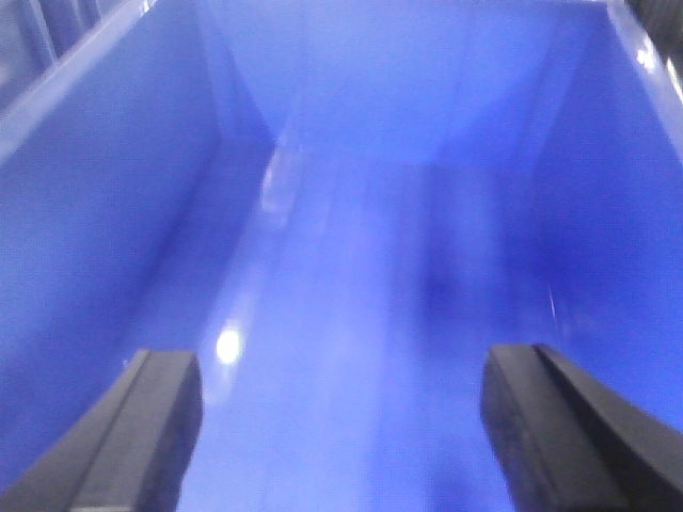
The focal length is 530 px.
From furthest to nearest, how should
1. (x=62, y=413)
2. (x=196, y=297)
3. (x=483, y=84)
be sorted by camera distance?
(x=483, y=84) > (x=196, y=297) > (x=62, y=413)

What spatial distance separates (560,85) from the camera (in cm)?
44.3

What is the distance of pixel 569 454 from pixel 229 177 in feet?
1.421

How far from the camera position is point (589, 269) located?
0.354 m

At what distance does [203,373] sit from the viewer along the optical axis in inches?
13.60

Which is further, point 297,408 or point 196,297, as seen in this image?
point 196,297

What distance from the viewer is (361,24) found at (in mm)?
434

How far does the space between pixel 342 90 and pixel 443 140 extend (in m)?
0.105

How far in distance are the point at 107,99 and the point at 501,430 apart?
303mm

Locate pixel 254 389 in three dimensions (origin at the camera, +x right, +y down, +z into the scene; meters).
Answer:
(-0.056, 0.097, 0.340)

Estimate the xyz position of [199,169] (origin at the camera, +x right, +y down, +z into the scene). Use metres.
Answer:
(-0.125, -0.062, 0.465)

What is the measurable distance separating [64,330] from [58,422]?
0.054 metres

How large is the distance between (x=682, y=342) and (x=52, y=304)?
315 mm

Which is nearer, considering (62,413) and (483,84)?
(62,413)

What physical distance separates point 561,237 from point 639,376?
0.152 meters

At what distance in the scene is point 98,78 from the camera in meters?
0.309

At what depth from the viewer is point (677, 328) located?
0.250m

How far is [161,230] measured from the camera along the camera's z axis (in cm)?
40.8

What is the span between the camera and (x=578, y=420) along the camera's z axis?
0.282 ft

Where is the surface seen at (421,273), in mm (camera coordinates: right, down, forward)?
(63, 27, 415)

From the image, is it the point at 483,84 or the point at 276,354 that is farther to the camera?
the point at 483,84

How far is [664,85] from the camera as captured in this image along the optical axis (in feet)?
1.046

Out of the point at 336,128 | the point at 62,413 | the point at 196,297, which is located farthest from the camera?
the point at 336,128
